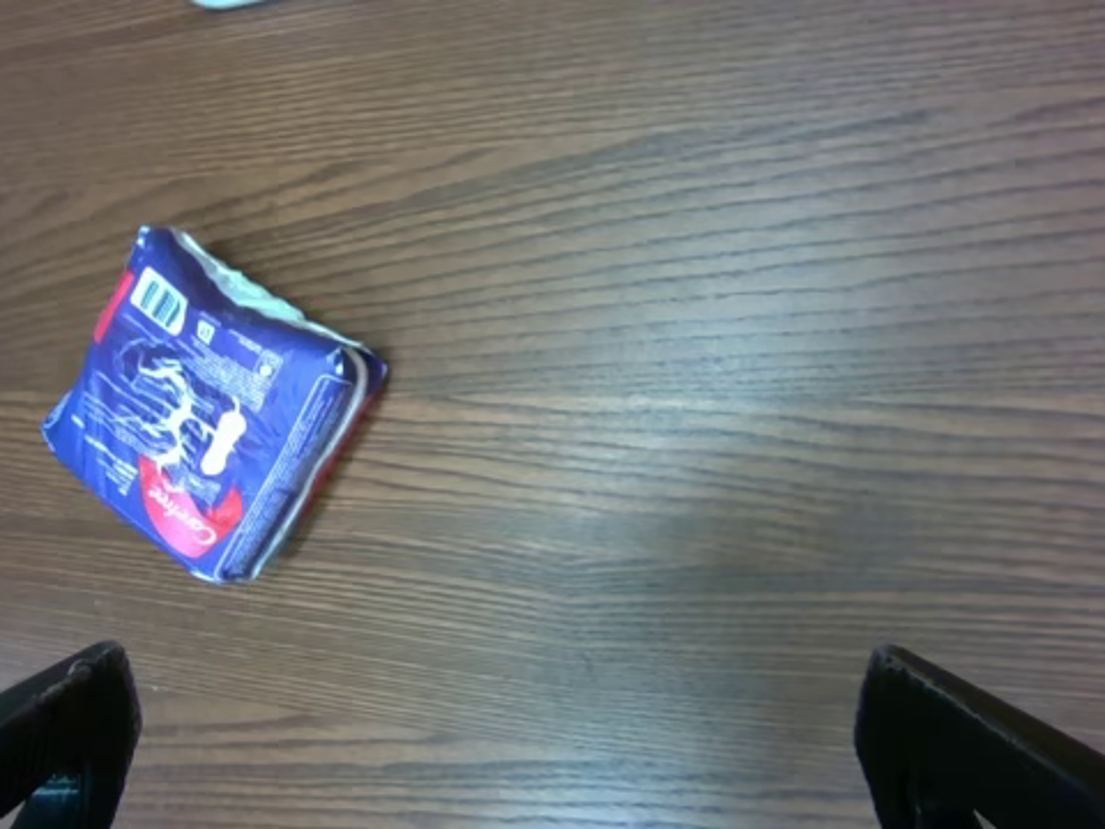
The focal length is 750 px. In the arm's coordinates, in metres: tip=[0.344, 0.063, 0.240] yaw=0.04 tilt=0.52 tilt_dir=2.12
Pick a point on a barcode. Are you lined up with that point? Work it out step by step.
Barcode: at (159, 298)
Where the gripper would land: (644, 499)
Gap right in the image ≈ -0.215 m
Gap up in the image ≈ 0.091 m
Image right, in the arm's axes = (cos(yaw), sin(yaw)) = (cos(0.04), sin(0.04)) = (0.999, 0.040)
Image up, in the arm's axes = (-sin(yaw), cos(yaw)) = (-0.040, 0.999)
Move = gap right × image right + gap up × image up = -0.215 × (0.999, 0.040) + 0.091 × (-0.040, 0.999) = (-0.218, 0.082) m
Target = tip + move = (0.344, 0.063) + (-0.218, 0.082) = (0.126, 0.145) m
Length of the move = √((-0.218)² + 0.082²) = 0.233 m
Lined up (within 0.02 m)? 0.233 ≥ 0.02, so no
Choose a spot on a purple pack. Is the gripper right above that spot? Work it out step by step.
Purple pack: at (201, 424)
Where the gripper would land: (644, 499)
Gap right in the image ≈ -0.191 m
Gap up in the image ≈ 0.033 m
Image right, in the arm's axes = (cos(yaw), sin(yaw)) = (cos(0.04), sin(0.04)) = (0.999, 0.040)
Image up, in the arm's axes = (-sin(yaw), cos(yaw)) = (-0.040, 0.999)
Move = gap right × image right + gap up × image up = -0.191 × (0.999, 0.040) + 0.033 × (-0.040, 0.999) = (-0.192, 0.025) m
Target = tip + move = (0.344, 0.063) + (-0.192, 0.025) = (0.152, 0.088) m
Length of the move = √((-0.192)² + 0.025²) = 0.194 m
Lined up (within 0.02 m)? 0.194 ≥ 0.02, so no
